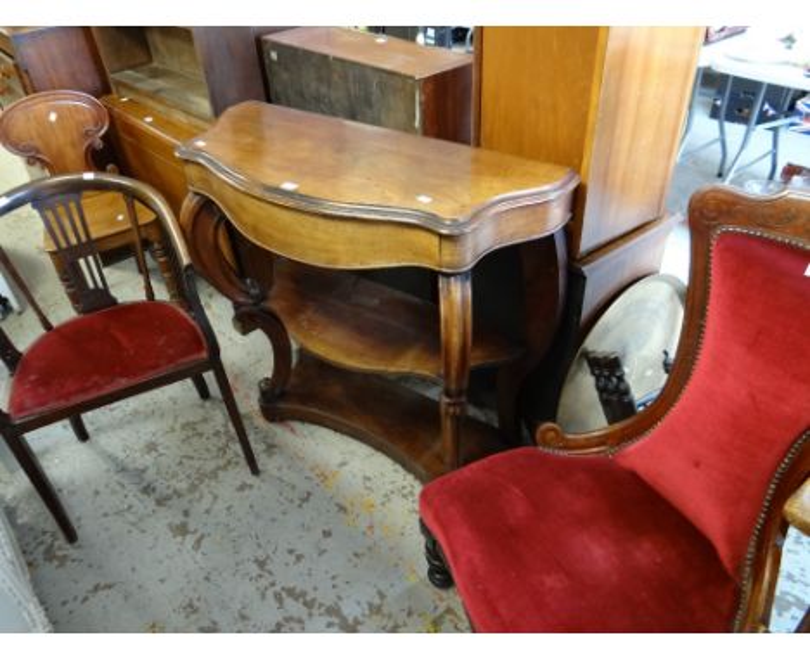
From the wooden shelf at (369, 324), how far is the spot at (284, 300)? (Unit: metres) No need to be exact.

Just about 0.30 metres.

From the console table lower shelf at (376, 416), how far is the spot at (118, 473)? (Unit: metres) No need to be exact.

Just about 0.81 metres.

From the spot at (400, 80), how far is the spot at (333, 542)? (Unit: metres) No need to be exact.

Just about 1.26 metres.

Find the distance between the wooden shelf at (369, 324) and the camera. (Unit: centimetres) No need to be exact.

That's 233 centimetres.

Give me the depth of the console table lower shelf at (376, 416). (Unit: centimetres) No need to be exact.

About 249 centimetres.

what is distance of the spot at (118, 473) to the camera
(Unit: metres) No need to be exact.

Estimated at 2.47 metres.

